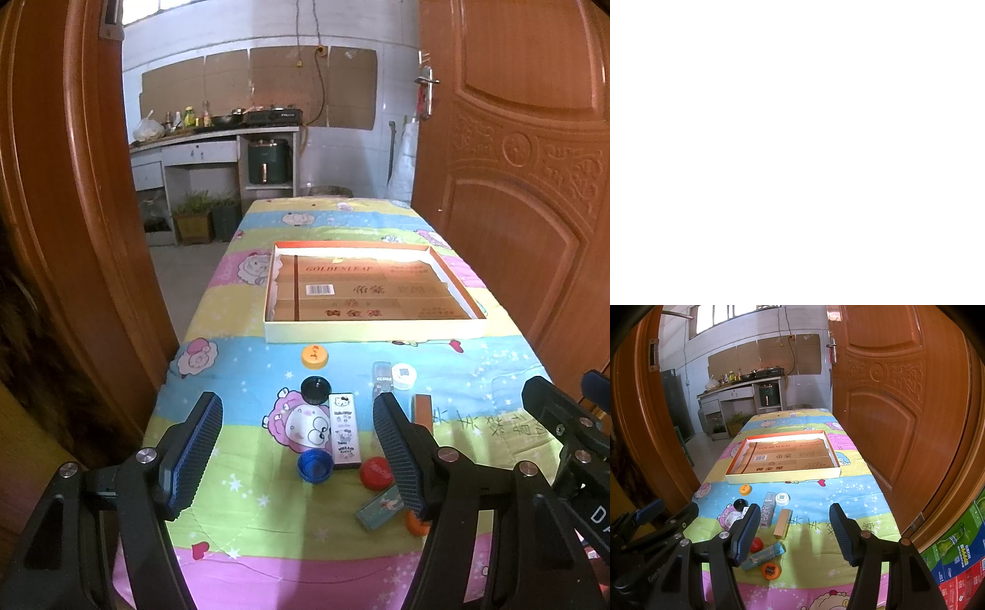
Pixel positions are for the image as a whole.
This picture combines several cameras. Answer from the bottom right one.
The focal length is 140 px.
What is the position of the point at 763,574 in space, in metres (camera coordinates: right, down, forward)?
(-0.051, 0.168, 0.180)

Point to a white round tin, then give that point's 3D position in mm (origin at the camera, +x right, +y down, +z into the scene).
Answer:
(782, 499), at (-30, 66, 303)

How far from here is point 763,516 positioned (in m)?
0.263

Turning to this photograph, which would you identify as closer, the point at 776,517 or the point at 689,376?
the point at 776,517

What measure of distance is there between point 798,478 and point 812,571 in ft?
0.721

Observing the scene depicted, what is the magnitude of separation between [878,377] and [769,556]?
0.729 meters

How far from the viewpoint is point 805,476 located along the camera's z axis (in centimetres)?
35.1

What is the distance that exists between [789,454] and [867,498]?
0.265 meters

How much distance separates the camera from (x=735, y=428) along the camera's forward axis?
1789 mm

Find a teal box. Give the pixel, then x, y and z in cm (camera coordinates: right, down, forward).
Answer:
(763, 556), at (-5.5, 14.7, 20.6)

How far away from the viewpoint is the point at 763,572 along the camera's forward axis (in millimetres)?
182

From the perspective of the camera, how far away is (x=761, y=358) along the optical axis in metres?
1.604

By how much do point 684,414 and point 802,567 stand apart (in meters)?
3.114

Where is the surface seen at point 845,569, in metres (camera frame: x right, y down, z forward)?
(0.082, 0.165, 0.183)

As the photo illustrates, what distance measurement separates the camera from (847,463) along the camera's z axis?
15.91 inches

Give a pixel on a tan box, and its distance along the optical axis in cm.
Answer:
[783,524], 25.1 cm

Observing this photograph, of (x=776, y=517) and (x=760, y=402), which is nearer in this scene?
(x=776, y=517)

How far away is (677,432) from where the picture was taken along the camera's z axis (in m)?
1.124

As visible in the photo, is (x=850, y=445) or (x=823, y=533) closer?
(x=823, y=533)

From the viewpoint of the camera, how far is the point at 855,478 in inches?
13.74
